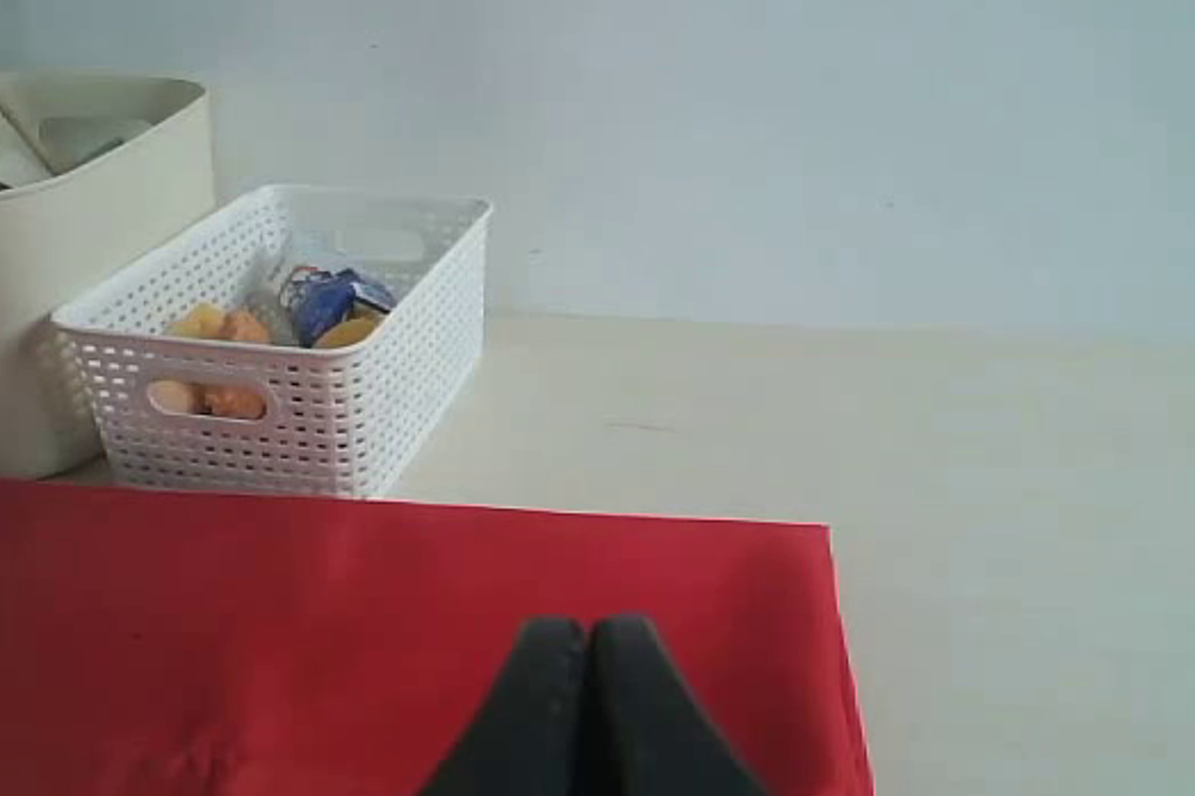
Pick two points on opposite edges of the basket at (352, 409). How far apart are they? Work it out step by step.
Real size: about 22.2 cm
Opposite edges: (57, 328), (478, 350)
Size in the image = sqrt((478 - 57)^2 + (350 - 328)^2) = 422 px
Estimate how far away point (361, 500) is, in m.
0.496
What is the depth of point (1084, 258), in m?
0.654
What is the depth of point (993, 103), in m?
0.617
